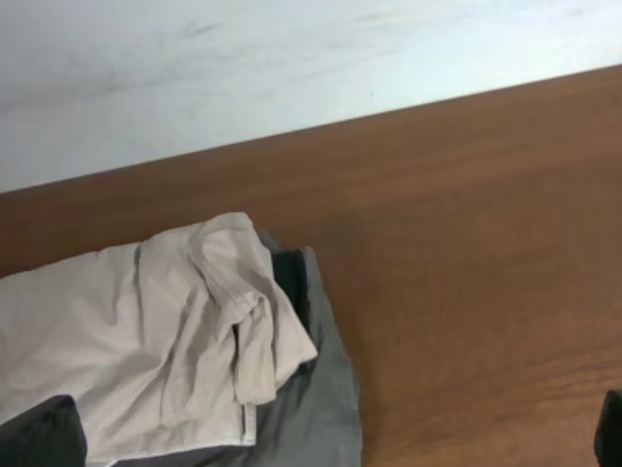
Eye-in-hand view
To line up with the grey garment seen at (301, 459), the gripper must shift left.
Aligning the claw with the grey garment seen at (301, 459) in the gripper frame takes 3.4 centimetres left and 27.4 centimetres down.
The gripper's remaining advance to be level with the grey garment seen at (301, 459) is 22.9 centimetres.
